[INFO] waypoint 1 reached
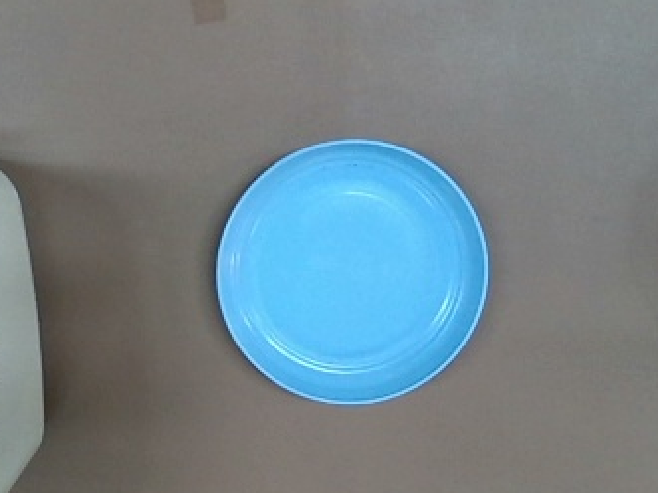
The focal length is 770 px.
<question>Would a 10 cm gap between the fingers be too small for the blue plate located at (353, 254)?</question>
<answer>Yes.</answer>
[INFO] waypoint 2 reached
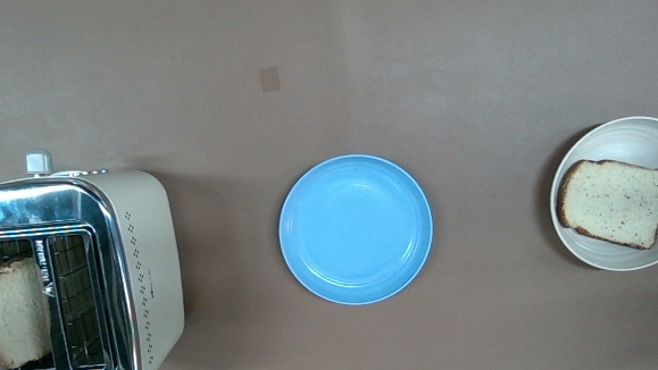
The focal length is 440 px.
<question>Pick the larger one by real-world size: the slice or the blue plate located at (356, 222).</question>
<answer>blue plate</answer>
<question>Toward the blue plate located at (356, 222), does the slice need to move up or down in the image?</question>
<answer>up</answer>
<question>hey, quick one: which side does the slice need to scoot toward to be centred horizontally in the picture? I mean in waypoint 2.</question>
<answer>right</answer>
